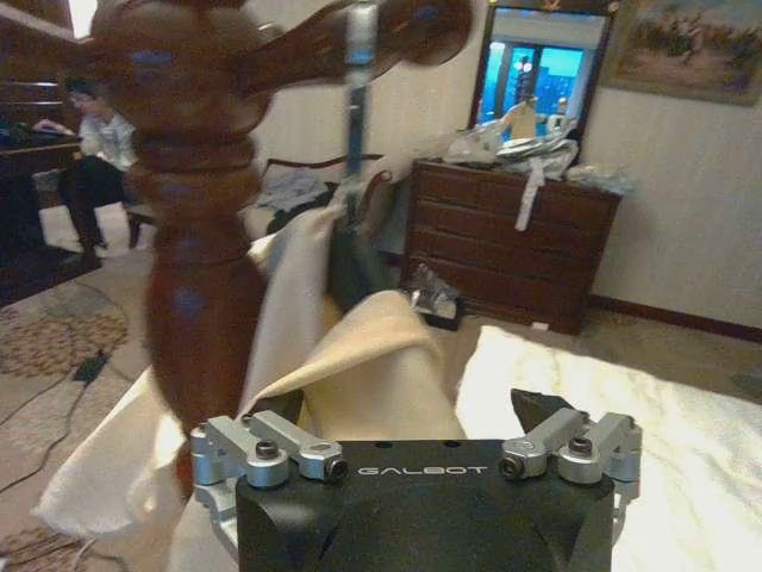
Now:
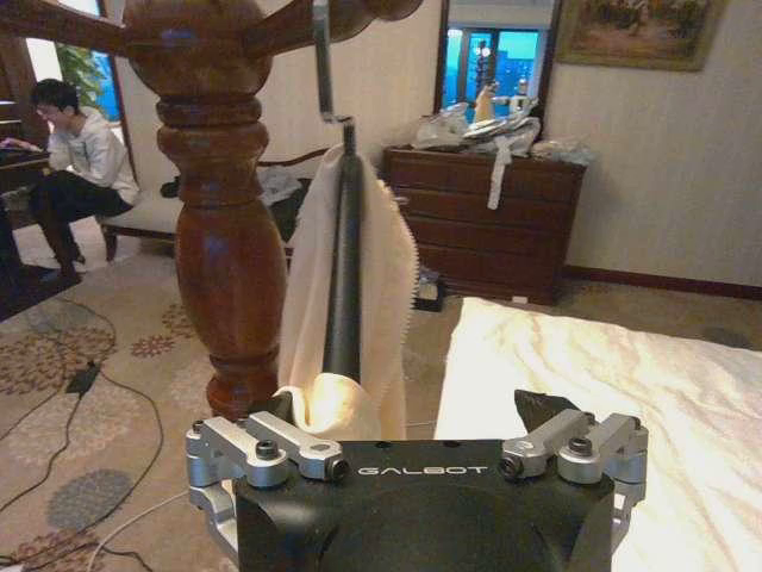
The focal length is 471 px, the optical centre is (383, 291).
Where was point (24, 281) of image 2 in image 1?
[45, 262]
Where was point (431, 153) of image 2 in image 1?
[462, 168]
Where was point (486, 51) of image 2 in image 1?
[527, 67]
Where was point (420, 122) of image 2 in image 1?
[454, 135]
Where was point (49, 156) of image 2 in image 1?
[80, 141]
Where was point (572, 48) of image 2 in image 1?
[618, 72]
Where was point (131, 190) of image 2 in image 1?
hidden
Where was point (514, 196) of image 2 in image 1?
[544, 219]
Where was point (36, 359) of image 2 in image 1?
[47, 342]
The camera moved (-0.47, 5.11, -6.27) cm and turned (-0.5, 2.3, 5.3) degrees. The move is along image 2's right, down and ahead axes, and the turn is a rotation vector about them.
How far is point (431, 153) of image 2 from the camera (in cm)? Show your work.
Match in image 1: (462, 168)
Lens distortion: small
With the camera's turn undone = (462, 168) rotated by (0.5, -2.3, -5.3) degrees = (431, 158)
Shift in y = 158 - 153 = 5 px, too small to triangulate
Depth: about 279.6 cm
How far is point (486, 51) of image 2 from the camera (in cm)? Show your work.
Match in image 1: (527, 67)
Lens distortion: small
With the camera's turn undone = (527, 67) rotated by (0.5, -2.3, -5.3) degrees = (486, 53)
Shift in y = 53 - 51 = 2 px, too small to triangulate
Depth: about 292.3 cm
